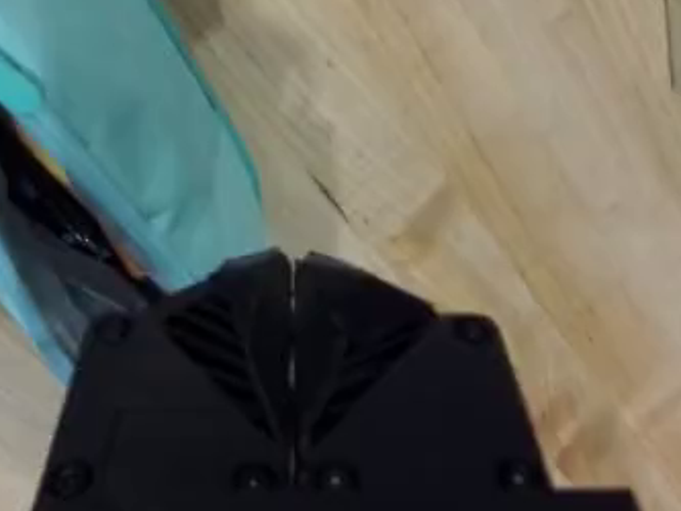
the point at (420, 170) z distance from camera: 32.9 cm
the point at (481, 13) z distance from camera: 30.9 cm
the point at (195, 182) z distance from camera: 23.6 cm
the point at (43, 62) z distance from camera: 17.5 cm
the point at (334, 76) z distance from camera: 29.9 cm
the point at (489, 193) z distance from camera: 34.6 cm
